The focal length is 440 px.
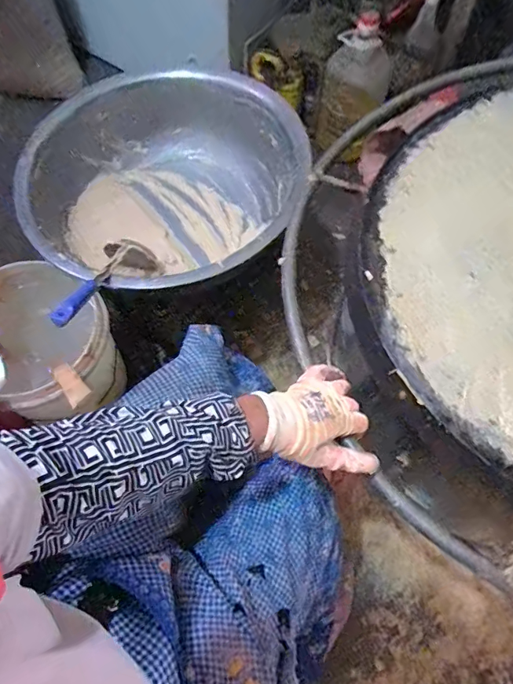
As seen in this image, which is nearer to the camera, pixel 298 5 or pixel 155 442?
pixel 155 442

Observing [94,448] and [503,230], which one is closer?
[94,448]

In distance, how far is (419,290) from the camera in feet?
1.83

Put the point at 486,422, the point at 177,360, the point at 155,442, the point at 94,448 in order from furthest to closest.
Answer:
1. the point at 177,360
2. the point at 486,422
3. the point at 155,442
4. the point at 94,448

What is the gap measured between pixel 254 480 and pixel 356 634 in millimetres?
518

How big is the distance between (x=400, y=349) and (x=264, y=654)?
348mm

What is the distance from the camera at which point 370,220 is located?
0.61 m

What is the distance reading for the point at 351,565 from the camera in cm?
87.1

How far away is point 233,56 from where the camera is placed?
1.36 metres

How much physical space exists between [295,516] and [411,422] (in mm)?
246

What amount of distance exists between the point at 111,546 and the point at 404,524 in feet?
2.38

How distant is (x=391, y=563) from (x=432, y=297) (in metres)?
0.62

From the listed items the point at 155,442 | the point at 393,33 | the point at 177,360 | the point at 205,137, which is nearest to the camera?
the point at 155,442

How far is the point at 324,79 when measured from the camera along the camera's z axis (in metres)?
1.31

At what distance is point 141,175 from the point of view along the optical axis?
1.11 m

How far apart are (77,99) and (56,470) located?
3.143 ft

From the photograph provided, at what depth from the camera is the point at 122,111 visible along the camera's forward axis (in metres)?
1.05

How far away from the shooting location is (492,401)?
0.49 meters

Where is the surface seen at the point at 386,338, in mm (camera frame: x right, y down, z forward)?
(148, -1, 527)

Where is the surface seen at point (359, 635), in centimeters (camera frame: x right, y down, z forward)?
(20.1, 57.7, 82.7)

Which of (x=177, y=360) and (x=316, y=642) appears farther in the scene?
(x=316, y=642)

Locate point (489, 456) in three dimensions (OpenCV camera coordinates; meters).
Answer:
(0.241, 0.121, 0.468)

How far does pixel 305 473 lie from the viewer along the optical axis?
0.56m
